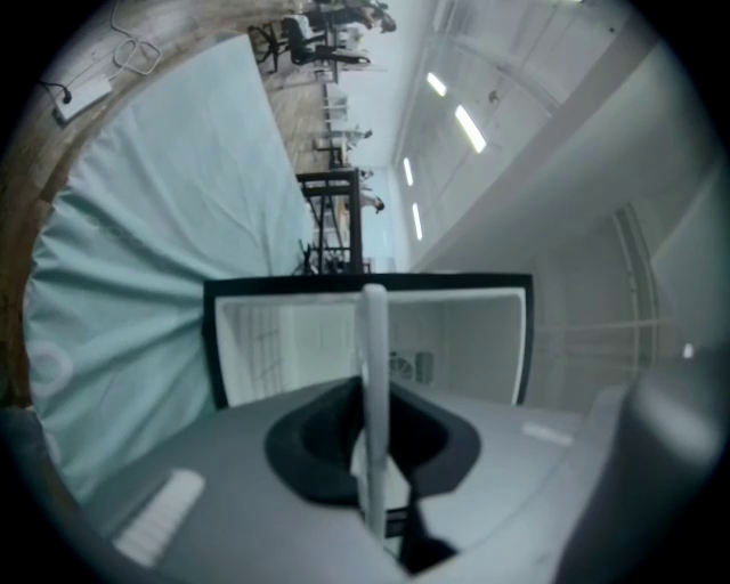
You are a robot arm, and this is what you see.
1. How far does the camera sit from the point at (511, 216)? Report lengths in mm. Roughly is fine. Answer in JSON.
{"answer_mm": 1236}
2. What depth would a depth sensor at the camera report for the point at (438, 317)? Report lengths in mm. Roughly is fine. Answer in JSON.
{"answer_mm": 392}
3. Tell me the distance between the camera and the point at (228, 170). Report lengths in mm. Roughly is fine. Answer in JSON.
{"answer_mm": 202}
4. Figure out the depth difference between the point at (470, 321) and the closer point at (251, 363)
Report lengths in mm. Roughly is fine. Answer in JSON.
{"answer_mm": 88}
